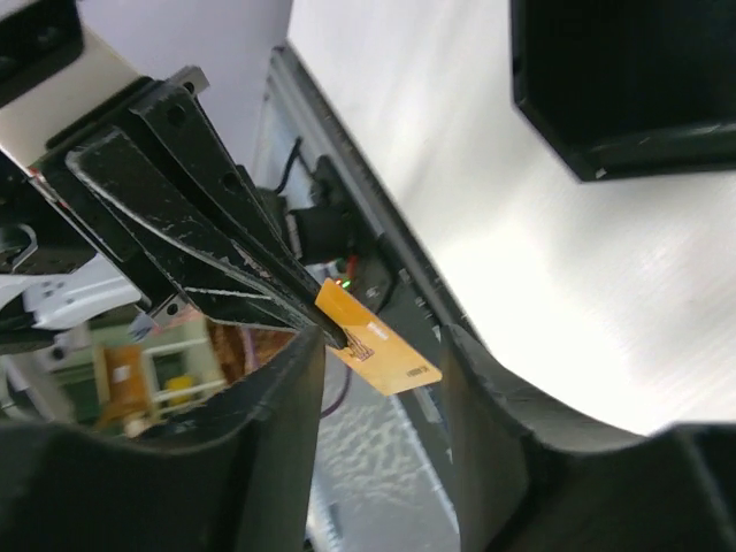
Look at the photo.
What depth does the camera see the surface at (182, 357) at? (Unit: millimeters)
4740 millimeters
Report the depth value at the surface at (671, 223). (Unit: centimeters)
25 centimeters
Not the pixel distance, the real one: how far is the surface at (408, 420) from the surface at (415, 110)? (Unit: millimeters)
305 millimeters
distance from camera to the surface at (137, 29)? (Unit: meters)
0.60 meters
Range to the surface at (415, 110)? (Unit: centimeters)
44 centimeters
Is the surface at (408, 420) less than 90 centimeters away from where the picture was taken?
yes
